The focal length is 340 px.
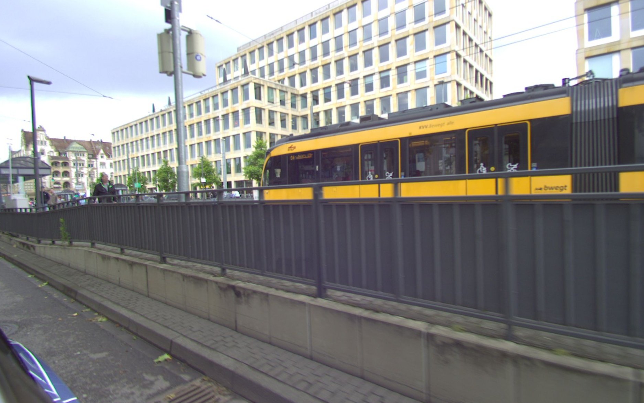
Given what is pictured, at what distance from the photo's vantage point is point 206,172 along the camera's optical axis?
51.1 metres

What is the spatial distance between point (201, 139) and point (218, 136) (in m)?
6.29

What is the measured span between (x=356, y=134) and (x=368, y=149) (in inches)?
27.1

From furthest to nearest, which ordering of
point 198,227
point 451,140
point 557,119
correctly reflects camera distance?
point 451,140 → point 557,119 → point 198,227

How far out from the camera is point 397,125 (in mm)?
10942

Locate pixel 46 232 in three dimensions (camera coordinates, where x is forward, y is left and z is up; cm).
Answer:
(853, 695, -75)

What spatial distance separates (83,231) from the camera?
6716 millimetres

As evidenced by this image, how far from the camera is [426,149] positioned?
39.8 ft

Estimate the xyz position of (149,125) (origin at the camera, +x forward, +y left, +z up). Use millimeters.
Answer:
(75728, 38591, 16512)

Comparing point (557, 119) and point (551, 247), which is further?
point (557, 119)

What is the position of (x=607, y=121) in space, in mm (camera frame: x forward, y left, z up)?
(7888, -6436, 1755)

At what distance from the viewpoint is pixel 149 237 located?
4821mm

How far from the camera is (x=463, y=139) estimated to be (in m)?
11.9

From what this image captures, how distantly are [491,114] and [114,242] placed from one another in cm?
921

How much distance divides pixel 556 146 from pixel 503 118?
4.63ft

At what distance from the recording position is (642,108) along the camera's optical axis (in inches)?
291

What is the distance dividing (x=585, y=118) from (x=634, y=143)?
1.08 m

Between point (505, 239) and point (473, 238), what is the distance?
0.58 ft

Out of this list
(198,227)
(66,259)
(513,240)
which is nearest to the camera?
(513,240)

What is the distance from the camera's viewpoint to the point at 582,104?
323 inches

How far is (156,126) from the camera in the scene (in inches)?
2925

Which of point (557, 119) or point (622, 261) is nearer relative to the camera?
point (622, 261)

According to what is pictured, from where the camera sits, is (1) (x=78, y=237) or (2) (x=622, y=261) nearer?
(2) (x=622, y=261)
